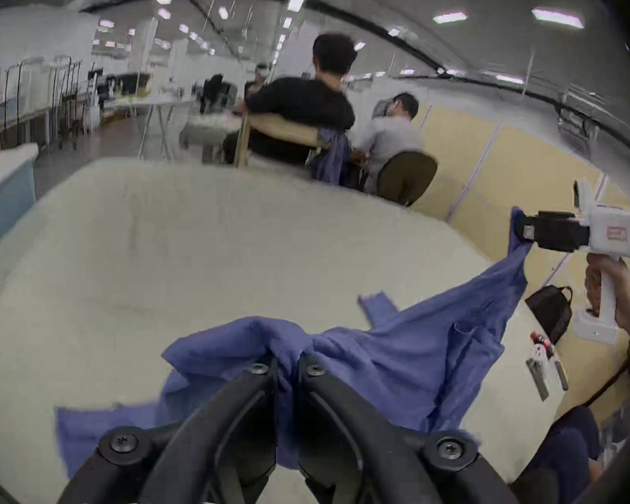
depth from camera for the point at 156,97 It's 0.875 m away.
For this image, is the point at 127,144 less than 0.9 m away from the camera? no
